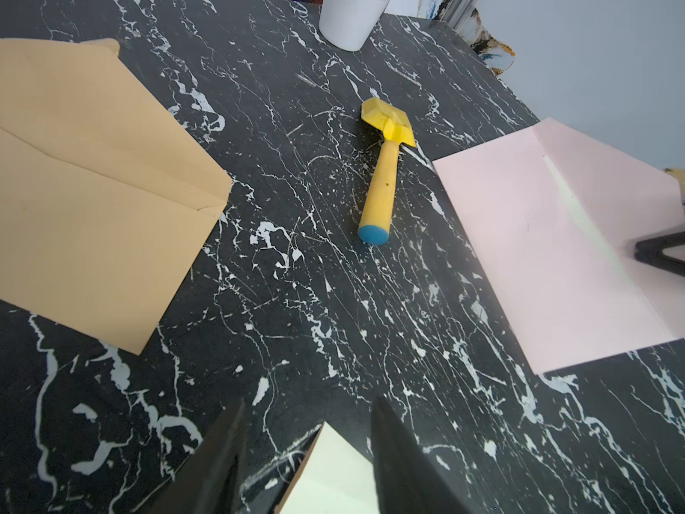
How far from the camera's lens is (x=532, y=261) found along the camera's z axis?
0.294 m

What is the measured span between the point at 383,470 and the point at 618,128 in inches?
25.80

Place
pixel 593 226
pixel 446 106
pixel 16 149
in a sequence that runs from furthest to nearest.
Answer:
pixel 446 106 > pixel 593 226 > pixel 16 149

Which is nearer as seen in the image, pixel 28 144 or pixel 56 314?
pixel 56 314

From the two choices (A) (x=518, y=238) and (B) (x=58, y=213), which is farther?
(A) (x=518, y=238)

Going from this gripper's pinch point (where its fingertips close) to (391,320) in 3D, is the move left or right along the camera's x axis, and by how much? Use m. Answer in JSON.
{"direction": "right", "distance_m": 0.046}

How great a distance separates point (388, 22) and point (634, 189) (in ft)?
1.350

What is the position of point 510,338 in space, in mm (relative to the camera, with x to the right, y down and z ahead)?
(145, 66, 271)

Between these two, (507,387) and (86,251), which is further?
(507,387)

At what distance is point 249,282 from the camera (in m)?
0.189

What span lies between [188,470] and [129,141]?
0.201 metres

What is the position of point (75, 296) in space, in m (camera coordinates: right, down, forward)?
(-0.147, 0.020, 0.142)

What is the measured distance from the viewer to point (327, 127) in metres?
0.294

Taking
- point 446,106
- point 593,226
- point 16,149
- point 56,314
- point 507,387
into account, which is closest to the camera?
point 56,314

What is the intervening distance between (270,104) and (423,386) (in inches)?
10.50

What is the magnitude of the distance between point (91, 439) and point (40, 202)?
0.131 m

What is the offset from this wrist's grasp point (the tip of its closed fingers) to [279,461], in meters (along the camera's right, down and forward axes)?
(-0.024, 0.056, 0.059)

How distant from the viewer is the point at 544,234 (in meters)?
0.297

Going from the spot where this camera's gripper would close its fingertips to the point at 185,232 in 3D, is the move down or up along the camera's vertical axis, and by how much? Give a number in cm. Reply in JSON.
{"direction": "up", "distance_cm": 6.4}

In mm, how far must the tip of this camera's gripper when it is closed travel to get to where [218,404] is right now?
86

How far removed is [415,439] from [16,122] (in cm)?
32.3

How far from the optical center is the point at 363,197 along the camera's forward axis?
0.888 feet

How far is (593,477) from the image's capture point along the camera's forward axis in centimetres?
24.3

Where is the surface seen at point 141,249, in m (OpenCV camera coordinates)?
(-0.126, -0.005, 0.166)

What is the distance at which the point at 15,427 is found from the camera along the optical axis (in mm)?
114

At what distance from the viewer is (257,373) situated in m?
0.168

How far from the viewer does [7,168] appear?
0.151 metres
